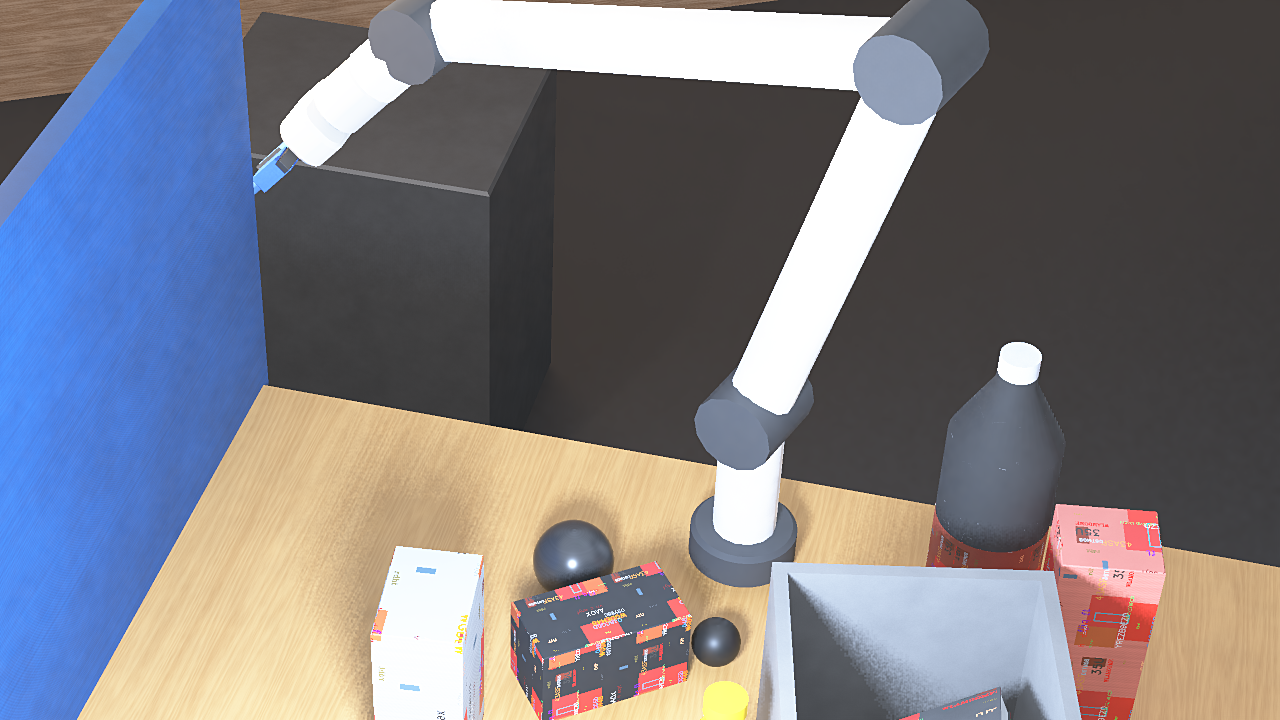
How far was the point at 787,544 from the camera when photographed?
1.97m

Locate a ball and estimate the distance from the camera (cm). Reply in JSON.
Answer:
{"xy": [716, 642], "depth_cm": 187.7}

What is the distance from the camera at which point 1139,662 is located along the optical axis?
5.760ft

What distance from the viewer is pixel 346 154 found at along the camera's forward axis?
9.946 ft

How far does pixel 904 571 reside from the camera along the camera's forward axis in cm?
168.0

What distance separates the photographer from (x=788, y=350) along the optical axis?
1.82 meters

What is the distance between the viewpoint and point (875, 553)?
2013 millimetres

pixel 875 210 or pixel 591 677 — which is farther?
pixel 591 677

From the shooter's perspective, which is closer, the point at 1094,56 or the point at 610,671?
the point at 610,671

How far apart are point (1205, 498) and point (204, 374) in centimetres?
184.4

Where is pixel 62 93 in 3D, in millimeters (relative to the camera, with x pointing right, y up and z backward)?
(-996, 459, -4100)

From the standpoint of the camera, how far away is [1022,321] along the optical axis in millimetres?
3706

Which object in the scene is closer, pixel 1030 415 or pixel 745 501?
pixel 1030 415

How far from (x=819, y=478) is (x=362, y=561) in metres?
1.50

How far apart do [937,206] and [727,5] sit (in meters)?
0.71

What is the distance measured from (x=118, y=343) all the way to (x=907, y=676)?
63.7 cm

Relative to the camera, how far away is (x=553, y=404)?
3.50 metres

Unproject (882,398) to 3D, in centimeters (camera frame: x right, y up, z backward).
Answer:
(36.2, -5.7, -354.6)
